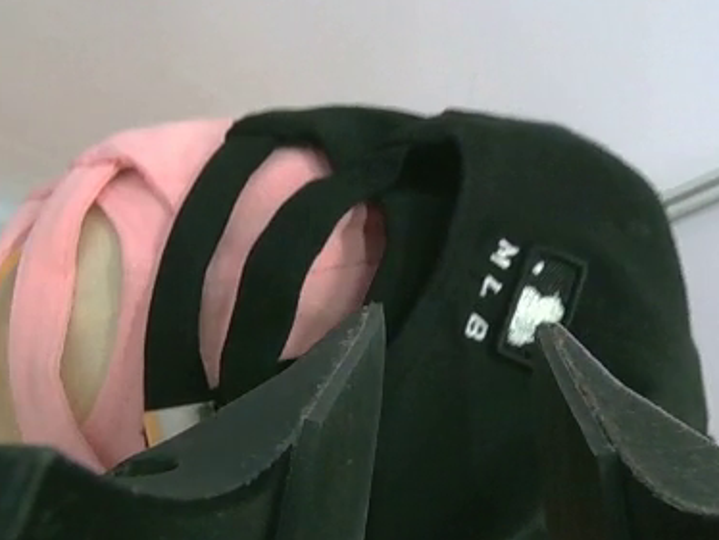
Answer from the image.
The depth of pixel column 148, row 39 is 53.3 cm.
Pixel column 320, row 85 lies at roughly 59.6 cm from the camera.
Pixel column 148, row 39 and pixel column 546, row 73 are 31.4 cm apart.
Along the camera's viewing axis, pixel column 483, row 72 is 60.5 cm out.
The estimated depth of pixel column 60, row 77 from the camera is 55.5 cm.
